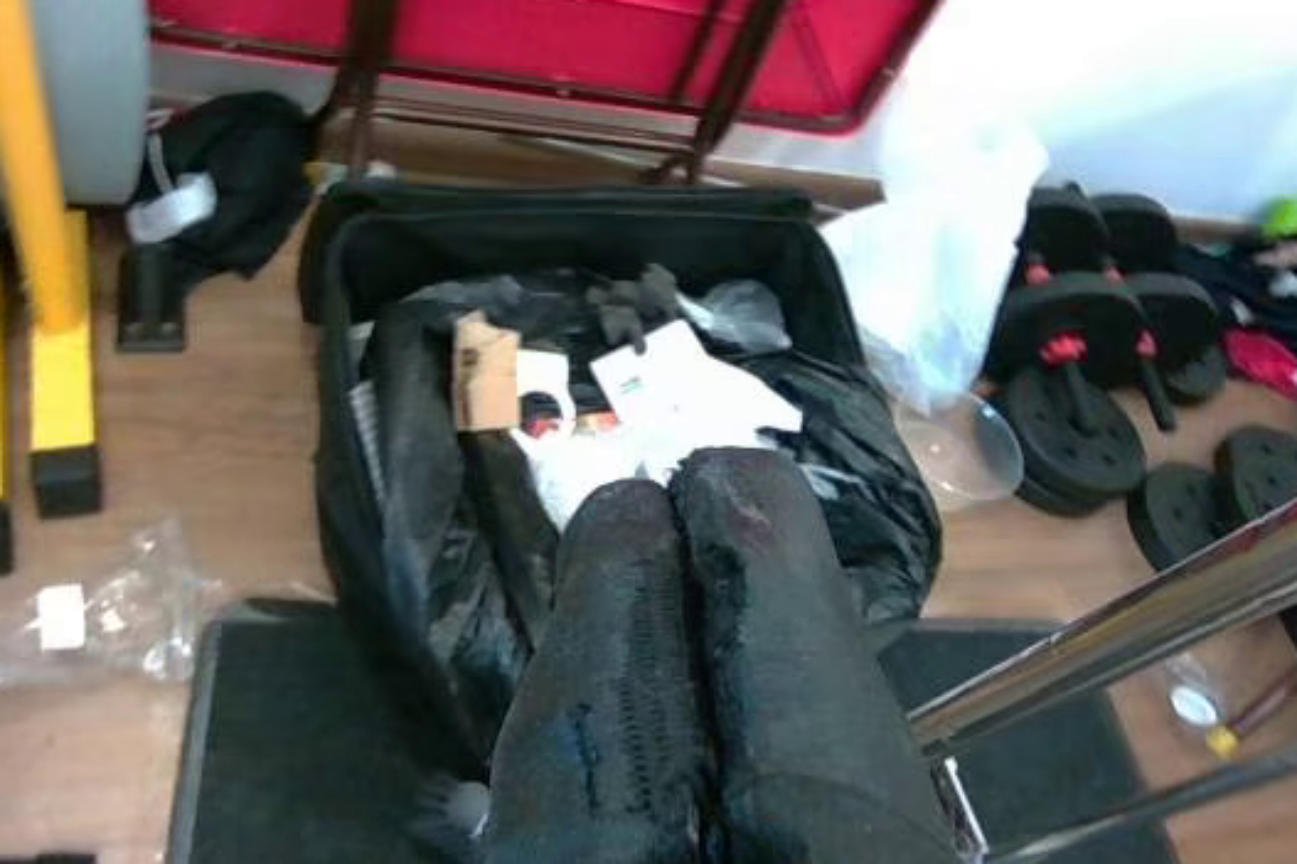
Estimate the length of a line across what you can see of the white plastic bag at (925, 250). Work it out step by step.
True size: about 21.0 cm
Edges: (836, 222), (1007, 277)
Size in pixels = sqrt((1007 - 836)^2 + (277 - 222)^2) = 180 px
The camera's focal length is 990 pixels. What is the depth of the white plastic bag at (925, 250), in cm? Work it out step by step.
Depth = focal length * true size / size in pixels = 990 * 21.0 / 180 = 115.5 cm
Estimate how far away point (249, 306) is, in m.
1.003
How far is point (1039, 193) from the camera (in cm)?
131.5
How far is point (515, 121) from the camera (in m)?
1.064
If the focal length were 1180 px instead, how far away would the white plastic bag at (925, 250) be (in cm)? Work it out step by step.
Depth = focal length * true size / size in pixels = 1180 * 21.0 / 180 = 137.7 cm
